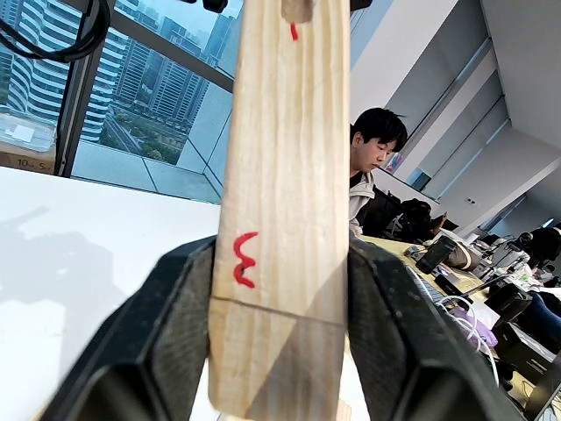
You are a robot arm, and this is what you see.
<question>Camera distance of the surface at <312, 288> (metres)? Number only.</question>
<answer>0.079</answer>
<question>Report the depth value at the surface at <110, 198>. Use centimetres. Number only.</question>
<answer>47.4</answer>
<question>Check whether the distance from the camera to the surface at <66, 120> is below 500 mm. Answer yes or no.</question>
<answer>No</answer>
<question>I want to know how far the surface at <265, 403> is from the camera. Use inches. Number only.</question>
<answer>3.0</answer>
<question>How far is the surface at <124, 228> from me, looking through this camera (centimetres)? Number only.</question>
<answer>43.4</answer>
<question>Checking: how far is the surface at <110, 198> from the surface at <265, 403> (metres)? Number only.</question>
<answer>0.507</answer>
